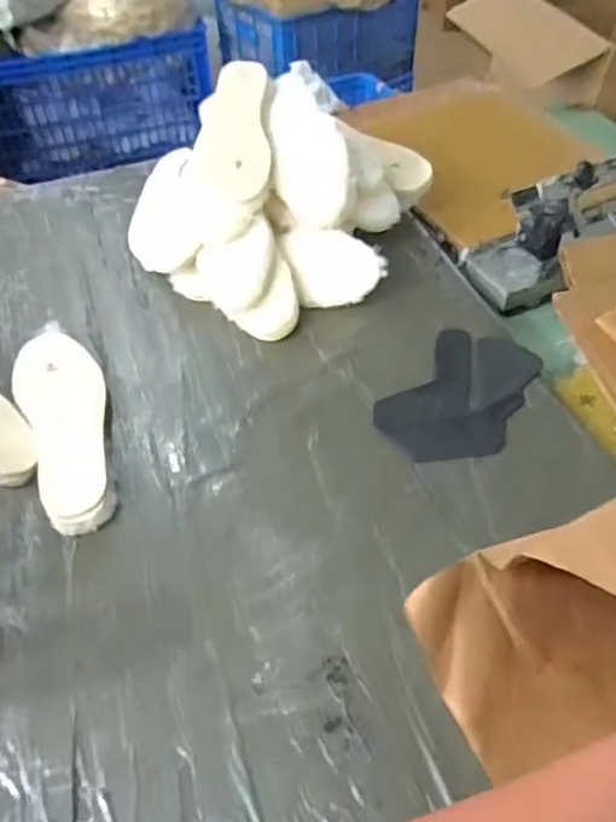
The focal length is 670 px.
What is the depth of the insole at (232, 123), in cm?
85.8
